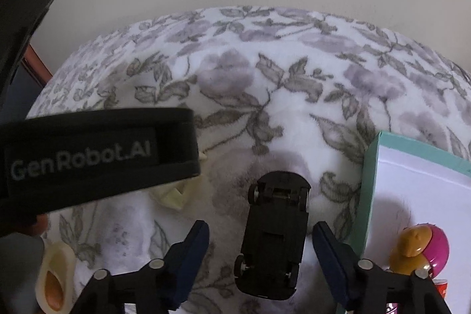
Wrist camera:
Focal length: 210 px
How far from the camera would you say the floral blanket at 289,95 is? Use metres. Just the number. 0.170
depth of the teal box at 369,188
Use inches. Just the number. 4.3
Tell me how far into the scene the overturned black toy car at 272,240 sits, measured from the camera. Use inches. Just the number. 4.1
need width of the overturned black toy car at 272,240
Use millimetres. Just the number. 34
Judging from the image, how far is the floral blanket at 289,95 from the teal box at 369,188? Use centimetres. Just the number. 10.5
